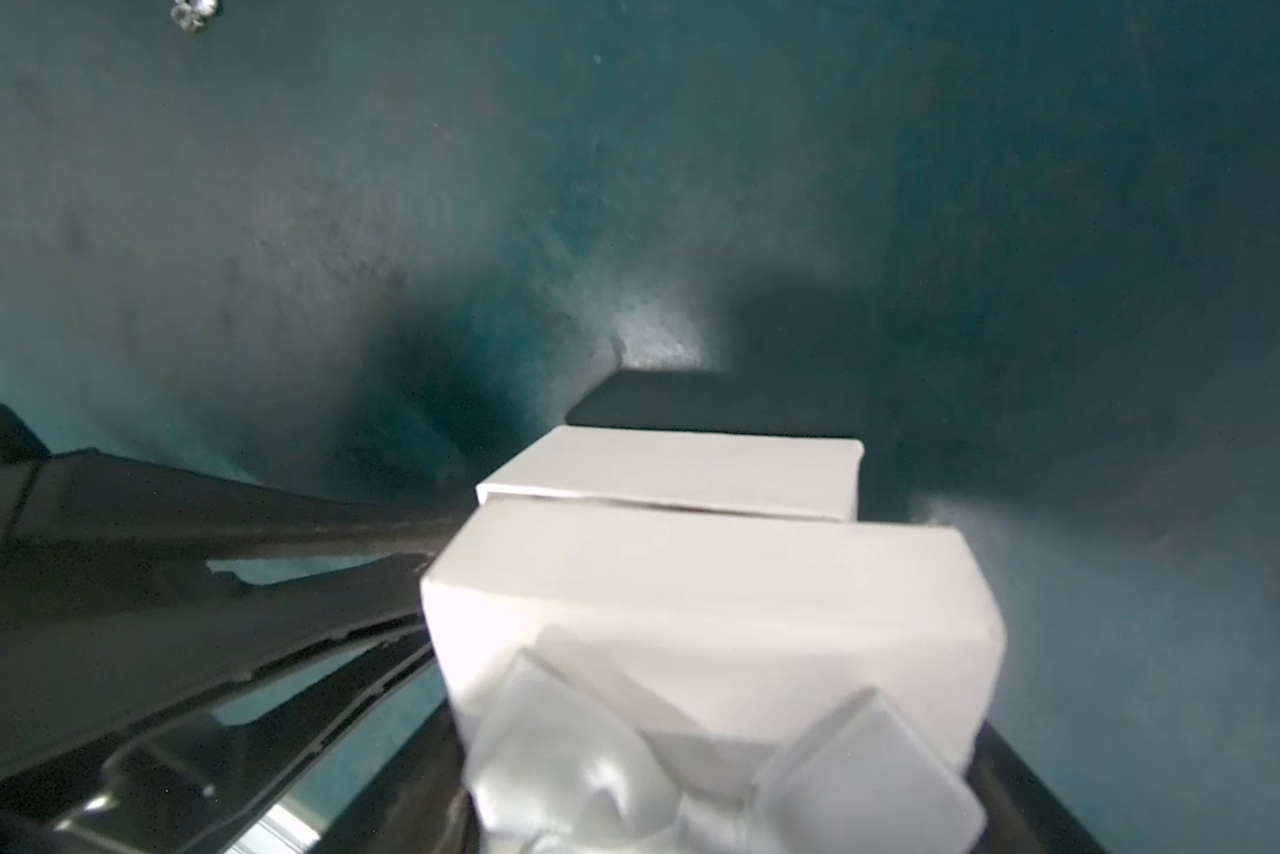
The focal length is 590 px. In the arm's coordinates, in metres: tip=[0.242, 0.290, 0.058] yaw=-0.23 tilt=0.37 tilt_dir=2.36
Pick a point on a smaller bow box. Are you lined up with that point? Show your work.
Smaller bow box: pixel (718, 662)
Where the gripper would land: (694, 712)
Error right in the picture ≈ 0.009 m
Error up in the picture ≈ 0.027 m
Picture right, in the arm's axes = (cos(yaw), sin(yaw)) = (cos(-0.23), sin(-0.23)) = (0.974, -0.228)
Picture up, in the arm's axes = (-sin(yaw), cos(yaw)) = (0.228, 0.974)
Move = error right × picture right + error up × picture up = 0.009 × (0.974, -0.228) + 0.027 × (0.228, 0.974) = (0.015, 0.024) m
Goal = tip + move = (0.242, 0.290) + (0.015, 0.024) = (0.257, 0.314) m
Distance to move = √(0.015² + 0.024²) = 0.028 m
Lined up (within 0.02 m)? 0.028 ≥ 0.02, so no
